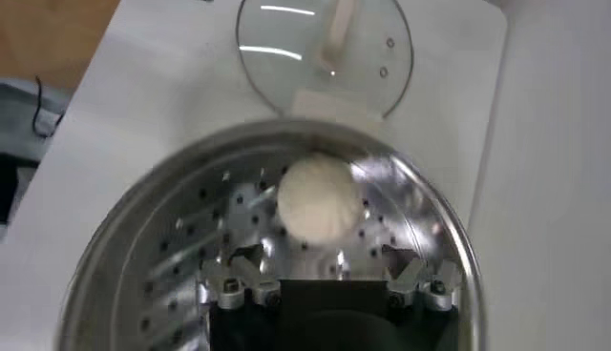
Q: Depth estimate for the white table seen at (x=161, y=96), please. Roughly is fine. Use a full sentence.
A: Along the camera's viewing axis, the white table seen at (x=161, y=96) is 42 cm out.
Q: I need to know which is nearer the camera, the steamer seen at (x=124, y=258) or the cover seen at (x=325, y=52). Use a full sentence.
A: Checking the steamer seen at (x=124, y=258) against the cover seen at (x=325, y=52), the one with less depth is the steamer.
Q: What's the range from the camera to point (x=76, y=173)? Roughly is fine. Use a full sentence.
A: The camera depth at point (x=76, y=173) is 39 cm.
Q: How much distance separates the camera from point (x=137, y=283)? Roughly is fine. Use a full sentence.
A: In camera coordinates, point (x=137, y=283) has a depth of 25 cm.
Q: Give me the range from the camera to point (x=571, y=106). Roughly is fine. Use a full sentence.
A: In this image, the depth of point (x=571, y=106) is roughly 43 cm.
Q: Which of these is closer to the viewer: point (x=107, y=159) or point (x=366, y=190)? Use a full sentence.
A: Of point (x=366, y=190) and point (x=107, y=159), the one nearer the lens is point (x=366, y=190).
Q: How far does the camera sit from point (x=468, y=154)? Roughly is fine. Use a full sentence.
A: From the lens, point (x=468, y=154) is about 51 cm away.
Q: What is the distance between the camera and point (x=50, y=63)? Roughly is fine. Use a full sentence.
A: From the viewpoint of this photo, point (x=50, y=63) is 111 cm away.
